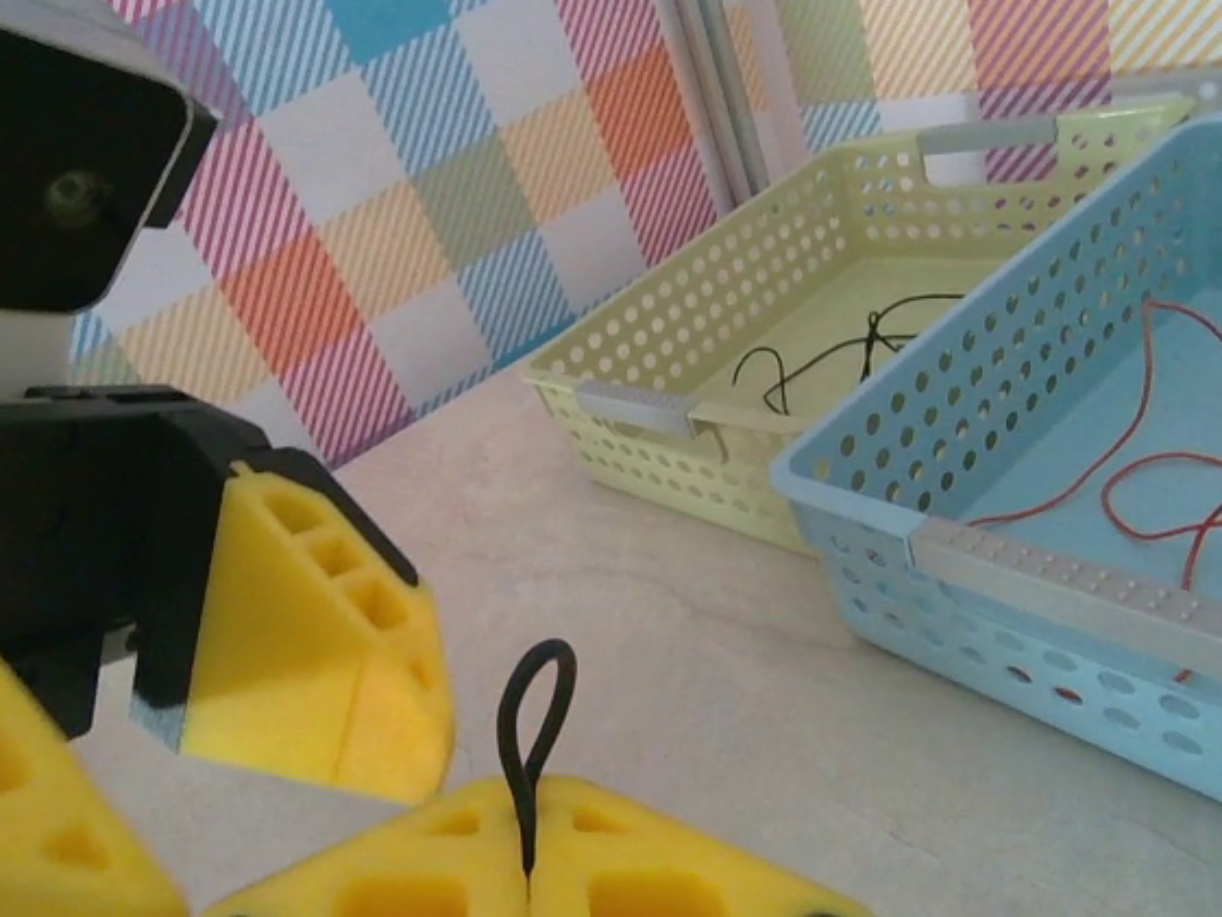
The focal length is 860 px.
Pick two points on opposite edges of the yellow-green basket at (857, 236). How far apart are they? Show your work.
True span ~ 32.0 cm
Edge pixels: (620, 489), (1139, 100)
Span in the image = sqrt((1139 - 620)**2 + (489 - 100)**2) = 649 px
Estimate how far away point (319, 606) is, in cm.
14.3
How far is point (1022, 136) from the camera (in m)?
0.462
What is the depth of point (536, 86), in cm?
70.7
